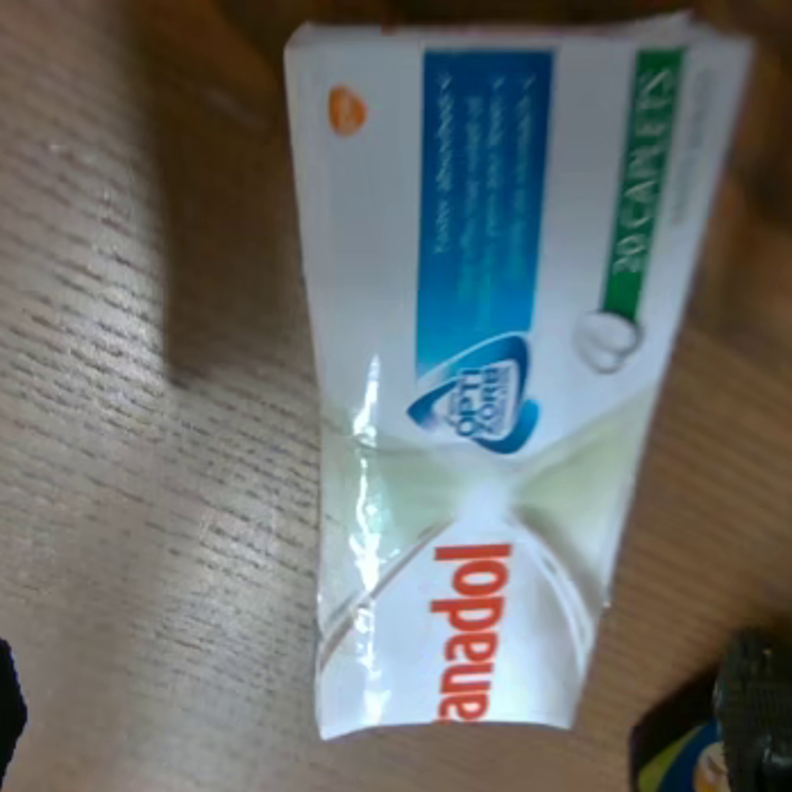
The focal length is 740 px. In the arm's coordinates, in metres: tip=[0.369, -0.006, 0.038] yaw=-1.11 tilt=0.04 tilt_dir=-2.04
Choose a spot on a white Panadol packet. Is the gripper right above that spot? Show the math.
White Panadol packet: pixel (509, 150)
Spot straight below the gripper: (344, 574)
Error right in the picture: about 0.018 m
Error up in the picture: about 0.061 m
Picture right, in the arm's axes = (cos(yaw), sin(yaw)) = (cos(-1.11), sin(-1.11)) = (0.445, -0.896)
Picture up, in the arm's axes = (-sin(yaw), cos(yaw)) = (0.896, 0.445)
Move = error right * picture right + error up * picture up = 0.018 * (0.445, -0.896) + 0.061 * (0.896, 0.445) = (0.063, 0.011) m
Goal = tip + move = (0.369, -0.006) + (0.063, 0.011) = (0.432, 0.005) m
Distance to move = sqrt(0.063^2 + 0.011^2) = 0.064 m
Lined up (within 0.02 m)? 0.064 >= 0.02, so no
